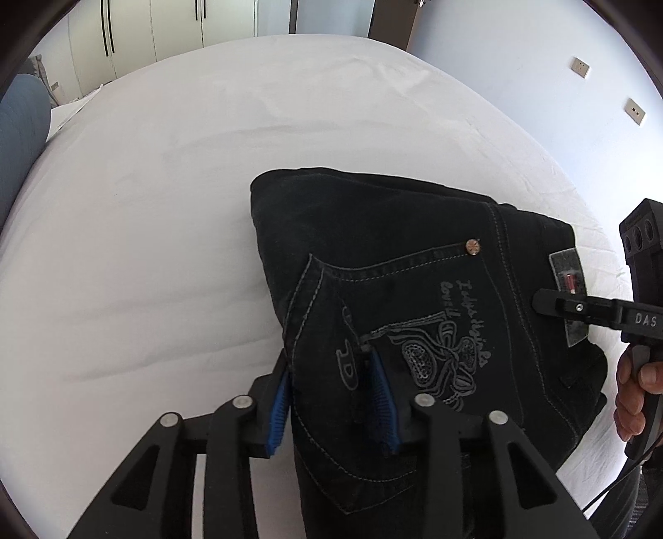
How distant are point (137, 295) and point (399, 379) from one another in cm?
17.9

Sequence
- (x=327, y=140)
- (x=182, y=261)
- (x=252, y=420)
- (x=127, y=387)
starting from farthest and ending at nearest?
1. (x=327, y=140)
2. (x=182, y=261)
3. (x=127, y=387)
4. (x=252, y=420)

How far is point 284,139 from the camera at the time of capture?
0.24m

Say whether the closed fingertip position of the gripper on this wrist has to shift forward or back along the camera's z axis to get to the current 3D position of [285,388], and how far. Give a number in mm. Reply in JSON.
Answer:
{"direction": "back", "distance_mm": 38}

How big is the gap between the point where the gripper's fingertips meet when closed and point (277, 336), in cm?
3.7

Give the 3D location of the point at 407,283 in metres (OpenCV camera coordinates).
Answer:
(0.048, -0.001, 0.156)

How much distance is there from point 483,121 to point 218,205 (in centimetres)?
49.7

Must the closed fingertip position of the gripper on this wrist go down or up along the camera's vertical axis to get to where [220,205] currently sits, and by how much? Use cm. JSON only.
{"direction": "up", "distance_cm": 10.0}

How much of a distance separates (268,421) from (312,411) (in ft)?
0.10

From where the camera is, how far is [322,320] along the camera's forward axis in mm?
120

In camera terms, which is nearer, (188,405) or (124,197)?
(188,405)

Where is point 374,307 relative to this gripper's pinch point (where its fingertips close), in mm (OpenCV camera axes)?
(25, -21, 14)

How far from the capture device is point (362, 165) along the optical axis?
0.737 feet

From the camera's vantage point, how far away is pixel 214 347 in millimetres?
140

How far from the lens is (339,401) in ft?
0.34

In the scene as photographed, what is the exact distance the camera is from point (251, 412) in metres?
0.07

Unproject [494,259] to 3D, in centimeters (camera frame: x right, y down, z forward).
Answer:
(13.5, -2.1, 17.8)

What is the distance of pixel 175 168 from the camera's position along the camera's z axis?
207 mm

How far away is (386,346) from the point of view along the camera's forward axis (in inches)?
5.20

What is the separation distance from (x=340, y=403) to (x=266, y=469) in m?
0.07

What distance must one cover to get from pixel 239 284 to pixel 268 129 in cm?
19.6

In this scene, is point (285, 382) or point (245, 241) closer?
point (285, 382)

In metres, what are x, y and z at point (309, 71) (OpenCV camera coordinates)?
(-0.042, -0.421, 0.369)

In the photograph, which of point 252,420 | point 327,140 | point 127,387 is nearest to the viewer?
point 252,420

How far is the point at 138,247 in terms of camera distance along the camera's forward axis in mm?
163

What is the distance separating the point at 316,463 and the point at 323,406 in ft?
0.09
